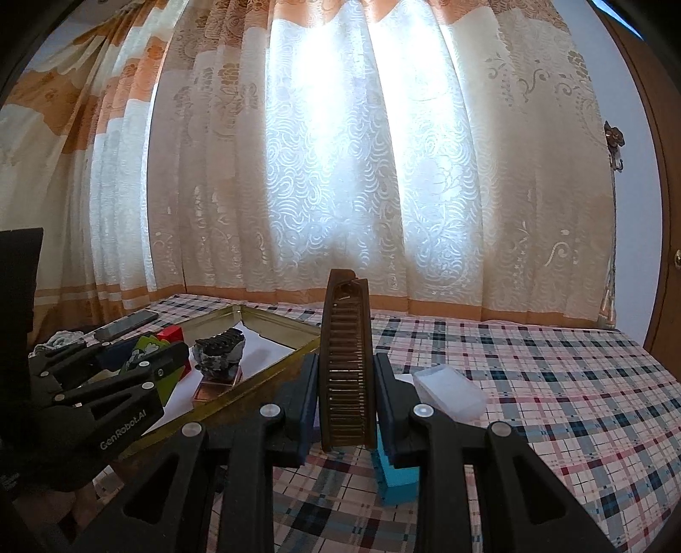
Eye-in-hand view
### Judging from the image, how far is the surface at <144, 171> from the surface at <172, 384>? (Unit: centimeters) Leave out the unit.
71.6

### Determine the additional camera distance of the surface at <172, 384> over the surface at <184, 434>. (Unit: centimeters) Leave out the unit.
8.8

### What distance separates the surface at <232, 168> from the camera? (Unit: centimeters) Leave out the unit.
50.3

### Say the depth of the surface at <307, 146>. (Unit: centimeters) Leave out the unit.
46.8

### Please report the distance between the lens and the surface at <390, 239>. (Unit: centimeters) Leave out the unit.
45.4

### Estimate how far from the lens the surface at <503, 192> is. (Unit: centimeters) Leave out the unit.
37.6

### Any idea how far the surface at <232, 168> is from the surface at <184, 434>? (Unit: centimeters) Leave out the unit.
58.5

